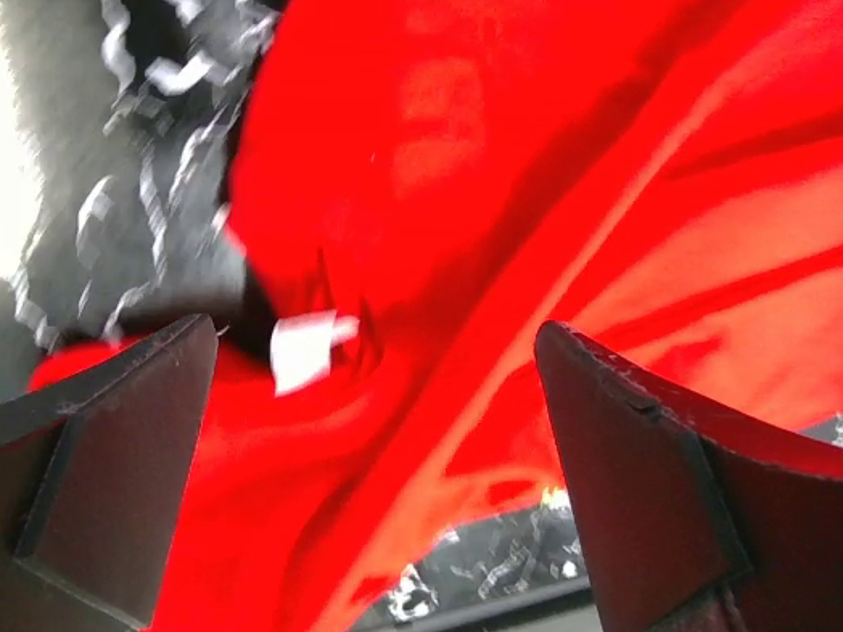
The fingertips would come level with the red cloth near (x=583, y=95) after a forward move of 4.2 inches.
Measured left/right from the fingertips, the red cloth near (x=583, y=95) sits 2.8 inches to the right.
